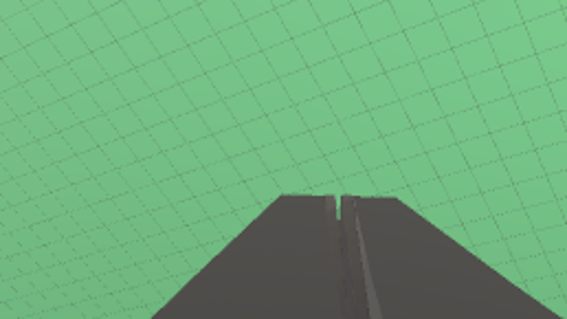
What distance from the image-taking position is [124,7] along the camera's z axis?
37.5cm

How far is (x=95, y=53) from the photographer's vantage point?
1.292 ft

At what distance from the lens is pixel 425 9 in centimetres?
34.4

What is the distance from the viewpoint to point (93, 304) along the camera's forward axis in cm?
51.3

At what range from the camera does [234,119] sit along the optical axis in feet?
1.315

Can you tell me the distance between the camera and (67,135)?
0.430 m
